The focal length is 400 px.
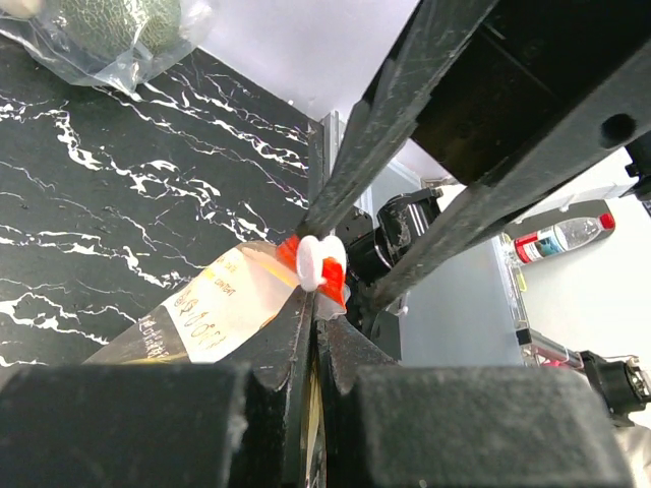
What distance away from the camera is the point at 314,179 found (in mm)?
576

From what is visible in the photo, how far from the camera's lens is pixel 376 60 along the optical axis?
59.7cm

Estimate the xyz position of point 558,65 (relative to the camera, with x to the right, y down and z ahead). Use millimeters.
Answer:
(77, -58, 125)

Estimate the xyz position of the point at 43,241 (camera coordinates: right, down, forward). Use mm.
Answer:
(-215, -4, 308)

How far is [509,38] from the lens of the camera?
0.128m

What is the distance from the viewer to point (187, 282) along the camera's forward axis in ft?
1.234

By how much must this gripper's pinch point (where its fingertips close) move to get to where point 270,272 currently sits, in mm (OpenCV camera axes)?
(-19, -8, 19)

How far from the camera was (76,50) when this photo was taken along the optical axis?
34.2 centimetres

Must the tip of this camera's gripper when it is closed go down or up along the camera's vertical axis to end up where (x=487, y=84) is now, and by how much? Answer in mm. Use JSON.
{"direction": "up", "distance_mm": 75}

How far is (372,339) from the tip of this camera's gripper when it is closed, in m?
0.371

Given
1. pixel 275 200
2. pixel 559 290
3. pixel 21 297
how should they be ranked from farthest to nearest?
pixel 559 290 → pixel 275 200 → pixel 21 297

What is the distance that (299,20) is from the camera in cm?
54.1

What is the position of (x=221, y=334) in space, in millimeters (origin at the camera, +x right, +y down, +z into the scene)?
(-40, 36, 164)

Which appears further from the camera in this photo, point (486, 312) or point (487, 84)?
point (486, 312)

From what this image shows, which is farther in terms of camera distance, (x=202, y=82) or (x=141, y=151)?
(x=202, y=82)

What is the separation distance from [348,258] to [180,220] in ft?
0.752

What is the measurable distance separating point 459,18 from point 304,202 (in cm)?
43.7

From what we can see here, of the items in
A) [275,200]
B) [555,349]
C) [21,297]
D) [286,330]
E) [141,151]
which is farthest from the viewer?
[555,349]

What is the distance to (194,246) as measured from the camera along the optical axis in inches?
15.64

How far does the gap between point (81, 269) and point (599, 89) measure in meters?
0.346

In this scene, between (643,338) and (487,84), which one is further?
(643,338)

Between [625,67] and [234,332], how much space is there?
0.154 m

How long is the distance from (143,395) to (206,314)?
0.145 m

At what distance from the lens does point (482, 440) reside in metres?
0.030

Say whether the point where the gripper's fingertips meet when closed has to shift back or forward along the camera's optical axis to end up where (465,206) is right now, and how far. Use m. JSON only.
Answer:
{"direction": "back", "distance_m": 0.020}

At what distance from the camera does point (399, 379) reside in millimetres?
33

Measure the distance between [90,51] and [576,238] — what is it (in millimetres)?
930
